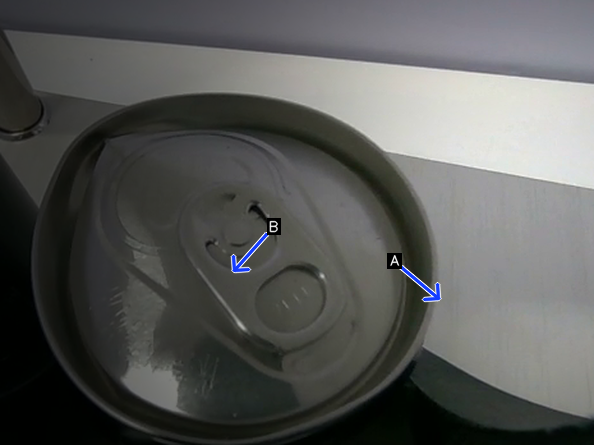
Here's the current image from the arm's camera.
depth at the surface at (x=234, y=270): 0.086m
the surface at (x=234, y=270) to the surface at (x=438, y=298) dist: 0.159m
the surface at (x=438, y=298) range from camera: 0.225m
